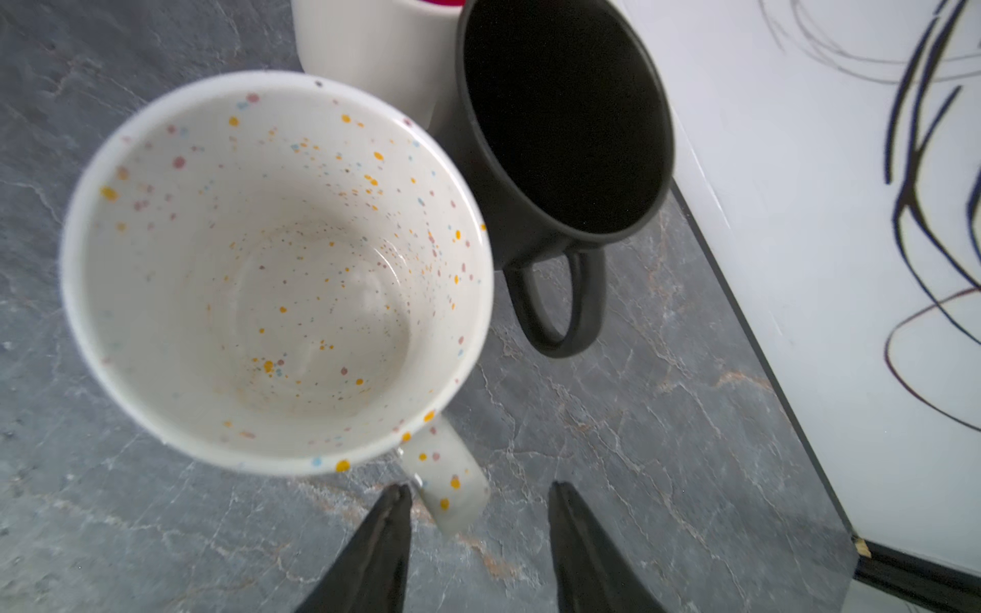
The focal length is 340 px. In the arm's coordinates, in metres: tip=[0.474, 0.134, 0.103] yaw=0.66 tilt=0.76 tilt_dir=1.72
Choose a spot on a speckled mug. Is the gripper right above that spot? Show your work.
Speckled mug: pixel (277, 269)
Spot straight below the gripper: (473, 498)
Offset right in the image ≈ -0.059 m
Offset up in the image ≈ 0.072 m
Image right, in the arm's axes = (cos(yaw), sin(yaw)) = (cos(0.66), sin(0.66)) = (0.790, 0.613)
Image up, in the arm's axes = (-sin(yaw), cos(yaw)) = (-0.613, 0.790)
Move = offset right × image right + offset up × image up = -0.059 × (0.790, 0.613) + 0.072 × (-0.613, 0.790) = (-0.091, 0.021) m
Goal = tip + move = (0.474, 0.134) + (-0.091, 0.021) = (0.383, 0.155) m
Length of the move = √((-0.091)² + 0.021²) = 0.093 m
Lined up (within 0.02 m)? 0.093 ≥ 0.02, so no
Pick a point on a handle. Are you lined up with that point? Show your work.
Handle: pixel (587, 262)
Spot straight below the gripper: (473, 498)
Offset right in the image ≈ 0.040 m
Offset up in the image ≈ 0.066 m
Image right, in the arm's axes = (cos(yaw), sin(yaw)) = (cos(0.66), sin(0.66)) = (0.790, 0.613)
Image up, in the arm's axes = (-sin(yaw), cos(yaw)) = (-0.613, 0.790)
Move = offset right × image right + offset up × image up = 0.040 × (0.790, 0.613) + 0.066 × (-0.613, 0.790) = (-0.009, 0.077) m
Goal = tip + move = (0.474, 0.134) + (-0.009, 0.077) = (0.465, 0.211) m
Length of the move = √((-0.009)² + 0.077²) = 0.078 m
Lined up (within 0.02 m)? 0.078 ≥ 0.02, so no
